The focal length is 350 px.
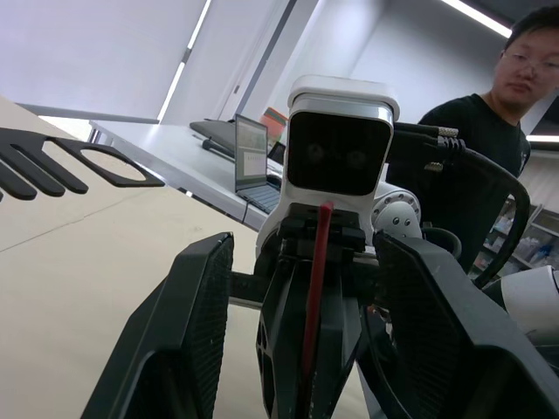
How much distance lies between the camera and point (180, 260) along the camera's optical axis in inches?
3.03

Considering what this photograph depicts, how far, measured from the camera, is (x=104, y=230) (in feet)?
1.361

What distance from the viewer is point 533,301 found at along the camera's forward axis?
278 mm

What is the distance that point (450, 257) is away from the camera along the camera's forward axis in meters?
0.076

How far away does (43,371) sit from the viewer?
0.229 meters

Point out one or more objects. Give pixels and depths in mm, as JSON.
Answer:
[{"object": "person", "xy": [489, 132], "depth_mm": 961}]

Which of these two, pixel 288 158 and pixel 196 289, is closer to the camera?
pixel 196 289

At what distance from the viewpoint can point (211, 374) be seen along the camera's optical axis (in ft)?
0.246

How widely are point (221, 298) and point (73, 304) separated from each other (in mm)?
268

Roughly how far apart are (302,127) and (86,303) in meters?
0.266

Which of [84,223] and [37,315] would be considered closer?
[37,315]

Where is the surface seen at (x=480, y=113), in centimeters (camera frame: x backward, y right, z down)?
(-96.7, 59.5, -28.8)

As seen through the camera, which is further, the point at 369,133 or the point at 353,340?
the point at 369,133

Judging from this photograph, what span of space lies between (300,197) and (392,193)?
13.0 cm

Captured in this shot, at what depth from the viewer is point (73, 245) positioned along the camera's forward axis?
1.185ft

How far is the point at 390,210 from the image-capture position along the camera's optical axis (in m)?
0.264

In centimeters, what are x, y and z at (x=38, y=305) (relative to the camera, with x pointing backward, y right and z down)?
(-27.3, -18.8, 7.4)

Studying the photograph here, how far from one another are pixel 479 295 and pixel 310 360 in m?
0.045
